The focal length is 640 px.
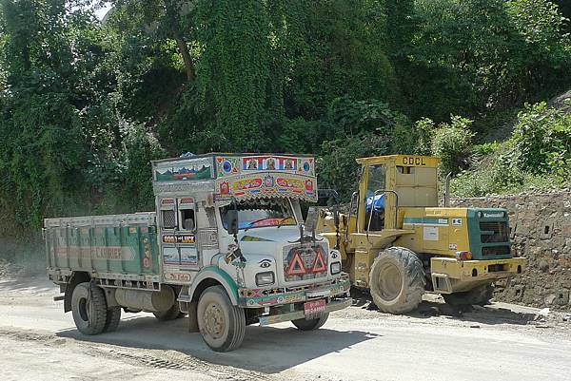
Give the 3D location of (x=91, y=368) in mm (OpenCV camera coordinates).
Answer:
(-2887, 2653, 9547)

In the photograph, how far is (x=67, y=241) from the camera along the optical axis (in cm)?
1327

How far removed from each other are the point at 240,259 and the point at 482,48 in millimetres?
20145

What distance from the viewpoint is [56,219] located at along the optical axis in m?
13.6

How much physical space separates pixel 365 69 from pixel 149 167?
1031 centimetres

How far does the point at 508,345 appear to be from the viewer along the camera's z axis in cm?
966

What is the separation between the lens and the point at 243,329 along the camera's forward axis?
9672 millimetres

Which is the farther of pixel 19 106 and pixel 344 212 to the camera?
pixel 19 106

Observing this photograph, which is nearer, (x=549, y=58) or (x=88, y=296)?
(x=88, y=296)

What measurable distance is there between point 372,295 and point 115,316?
16.9 feet

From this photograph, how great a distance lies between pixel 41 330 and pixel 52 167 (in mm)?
12489

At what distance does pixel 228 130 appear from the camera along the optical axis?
79.7 ft

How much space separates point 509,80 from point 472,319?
17.7m

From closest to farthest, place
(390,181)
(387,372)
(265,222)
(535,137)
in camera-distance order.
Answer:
(387,372)
(265,222)
(390,181)
(535,137)

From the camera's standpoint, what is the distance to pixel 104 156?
999 inches

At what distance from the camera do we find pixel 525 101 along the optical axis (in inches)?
1038

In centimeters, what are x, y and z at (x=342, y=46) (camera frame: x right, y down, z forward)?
(246, -629, 2784)

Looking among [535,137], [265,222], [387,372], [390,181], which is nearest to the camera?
[387,372]

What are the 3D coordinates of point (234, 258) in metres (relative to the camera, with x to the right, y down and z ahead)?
(-0.77, 1.03, 9.63)

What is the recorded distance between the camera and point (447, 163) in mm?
20875

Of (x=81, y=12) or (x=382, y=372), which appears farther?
(x=81, y=12)

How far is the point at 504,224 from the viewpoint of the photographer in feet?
41.3

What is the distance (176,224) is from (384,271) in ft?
14.6
